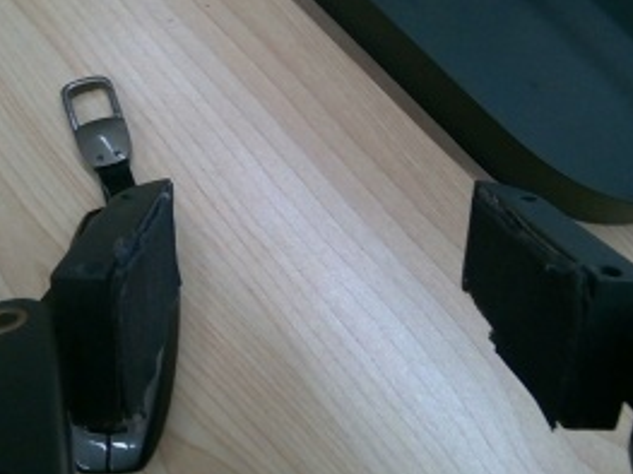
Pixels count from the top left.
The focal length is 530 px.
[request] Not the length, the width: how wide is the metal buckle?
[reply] 21 mm.
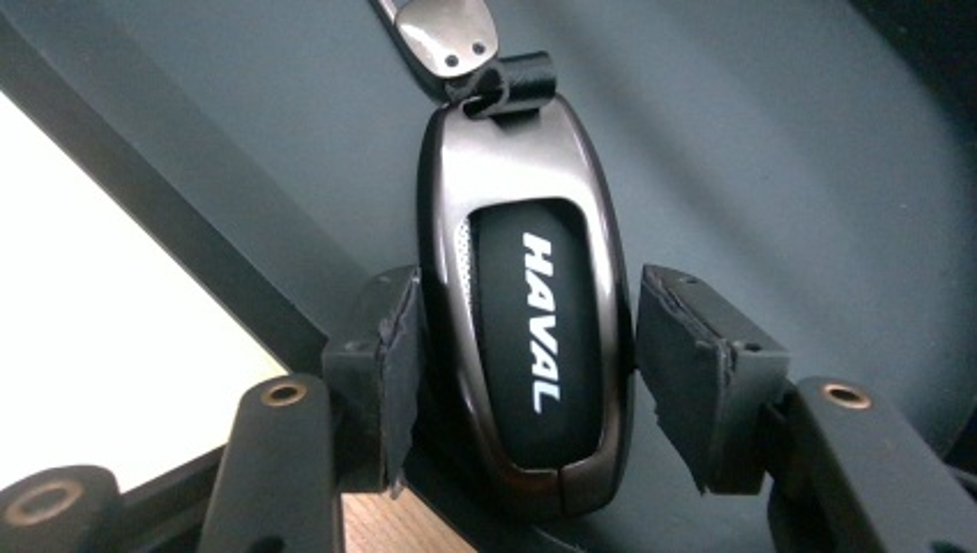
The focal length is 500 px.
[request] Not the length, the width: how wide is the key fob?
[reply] 35 mm.
